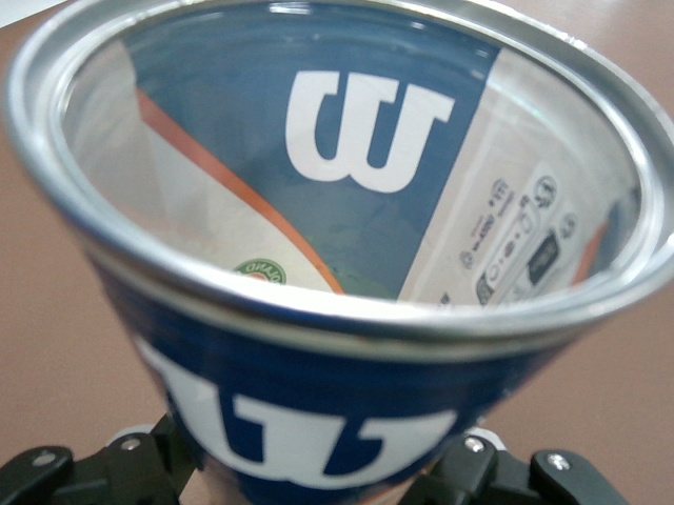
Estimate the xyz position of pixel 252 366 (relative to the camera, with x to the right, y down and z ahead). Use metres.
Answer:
(-0.014, 0.018, 0.066)

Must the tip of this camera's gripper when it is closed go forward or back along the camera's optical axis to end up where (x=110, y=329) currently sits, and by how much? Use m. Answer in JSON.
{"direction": "forward", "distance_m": 0.076}

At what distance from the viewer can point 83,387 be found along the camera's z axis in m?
0.218

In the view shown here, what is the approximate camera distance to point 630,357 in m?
0.273

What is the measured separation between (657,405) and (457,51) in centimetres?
25.8

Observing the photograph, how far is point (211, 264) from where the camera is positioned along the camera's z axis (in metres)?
0.169

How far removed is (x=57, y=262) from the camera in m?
0.262

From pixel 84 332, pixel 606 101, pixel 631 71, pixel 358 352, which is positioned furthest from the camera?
pixel 631 71

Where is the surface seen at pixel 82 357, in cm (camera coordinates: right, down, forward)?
(-14.5, 5.7, 22.8)

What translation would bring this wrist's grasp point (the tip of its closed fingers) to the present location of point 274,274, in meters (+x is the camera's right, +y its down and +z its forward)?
(-0.021, -0.054, 0.028)

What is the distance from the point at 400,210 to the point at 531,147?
0.059 m

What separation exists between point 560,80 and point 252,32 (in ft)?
0.320

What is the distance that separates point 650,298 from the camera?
0.306 m

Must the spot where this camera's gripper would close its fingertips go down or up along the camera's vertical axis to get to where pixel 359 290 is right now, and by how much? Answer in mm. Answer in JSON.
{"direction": "up", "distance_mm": 45}

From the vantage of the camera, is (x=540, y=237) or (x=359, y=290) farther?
(x=359, y=290)

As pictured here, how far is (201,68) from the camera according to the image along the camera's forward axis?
12.8 cm

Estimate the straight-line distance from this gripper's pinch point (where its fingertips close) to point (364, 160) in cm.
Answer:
10.3

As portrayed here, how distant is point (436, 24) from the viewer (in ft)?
0.443

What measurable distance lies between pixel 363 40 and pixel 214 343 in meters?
0.122

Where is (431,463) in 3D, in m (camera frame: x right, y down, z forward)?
(0.023, 0.052, 0.102)

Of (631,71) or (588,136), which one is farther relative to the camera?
(631,71)

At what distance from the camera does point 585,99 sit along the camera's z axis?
11.5 centimetres

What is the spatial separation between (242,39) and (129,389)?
0.616ft

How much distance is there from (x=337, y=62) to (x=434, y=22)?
35 mm

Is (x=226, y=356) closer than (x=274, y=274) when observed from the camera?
Yes

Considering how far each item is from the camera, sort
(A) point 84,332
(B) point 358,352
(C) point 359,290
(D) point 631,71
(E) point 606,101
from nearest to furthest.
(B) point 358,352 < (E) point 606,101 < (C) point 359,290 < (A) point 84,332 < (D) point 631,71

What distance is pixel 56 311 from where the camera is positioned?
0.242 m
